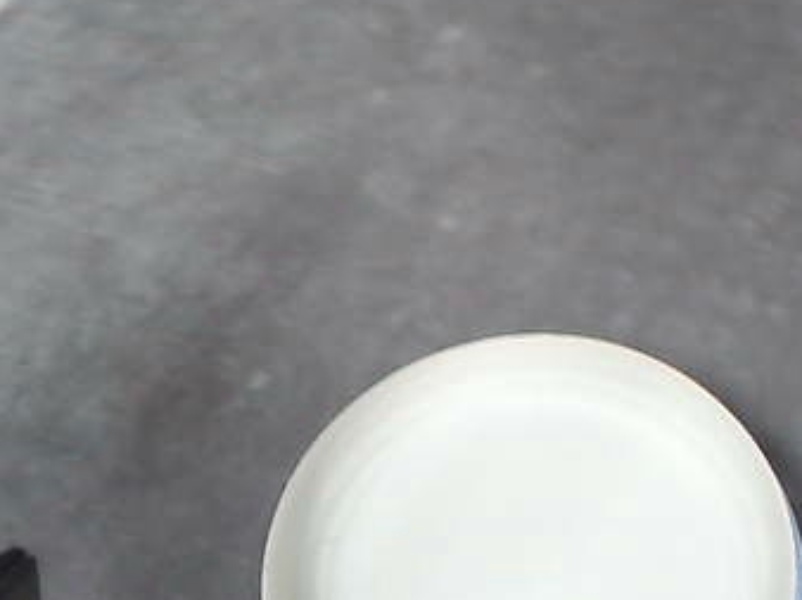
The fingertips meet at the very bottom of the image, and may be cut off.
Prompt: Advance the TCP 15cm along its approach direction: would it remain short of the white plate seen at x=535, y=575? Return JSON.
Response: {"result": true}

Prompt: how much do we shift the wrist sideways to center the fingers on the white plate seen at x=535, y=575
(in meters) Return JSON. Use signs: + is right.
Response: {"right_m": 0.042}

